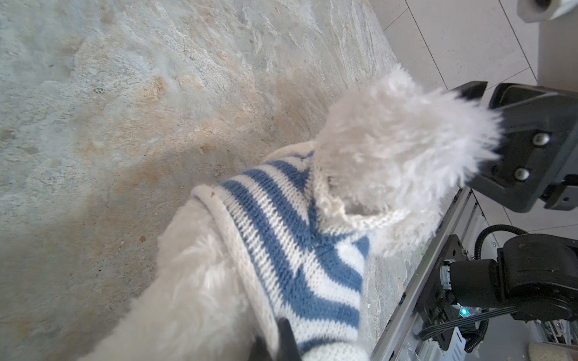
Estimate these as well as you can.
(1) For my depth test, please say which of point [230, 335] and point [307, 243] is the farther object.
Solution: point [307, 243]
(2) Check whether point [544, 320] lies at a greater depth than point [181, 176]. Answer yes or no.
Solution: yes
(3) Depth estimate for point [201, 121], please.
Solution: 21.4 centimeters
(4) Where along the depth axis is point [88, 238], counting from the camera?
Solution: 13.9 centimeters
